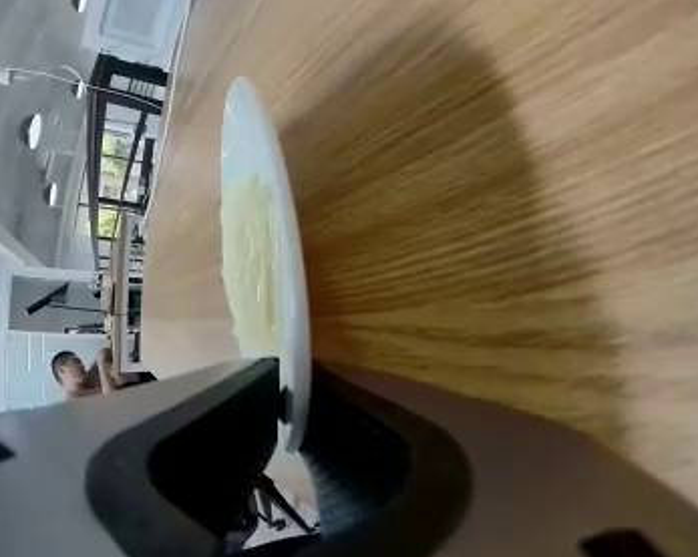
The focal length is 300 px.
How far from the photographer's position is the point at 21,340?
307.1cm

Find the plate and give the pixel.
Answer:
(294, 232)

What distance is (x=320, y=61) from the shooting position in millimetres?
134

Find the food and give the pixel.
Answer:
(250,240)

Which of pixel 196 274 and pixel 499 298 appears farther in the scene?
pixel 196 274

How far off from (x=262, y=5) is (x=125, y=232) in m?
1.82

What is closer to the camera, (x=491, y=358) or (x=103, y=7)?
(x=491, y=358)

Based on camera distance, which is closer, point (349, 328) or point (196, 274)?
point (349, 328)

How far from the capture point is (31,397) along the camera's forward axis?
10.092 ft

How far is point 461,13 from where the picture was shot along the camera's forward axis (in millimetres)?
79

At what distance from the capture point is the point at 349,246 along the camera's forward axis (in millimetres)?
125

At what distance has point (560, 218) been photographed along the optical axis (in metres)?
0.07

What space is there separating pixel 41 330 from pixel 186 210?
5.48 meters

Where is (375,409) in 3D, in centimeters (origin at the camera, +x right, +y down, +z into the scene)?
(0.7, 3.4, 8.0)

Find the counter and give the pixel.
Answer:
(648, 11)

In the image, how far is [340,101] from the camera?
0.408 feet

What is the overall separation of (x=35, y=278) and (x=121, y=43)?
5.10 meters

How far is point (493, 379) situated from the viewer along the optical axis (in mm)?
85

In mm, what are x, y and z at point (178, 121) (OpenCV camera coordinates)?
(-277, -253, 403)

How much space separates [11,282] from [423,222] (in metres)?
5.81
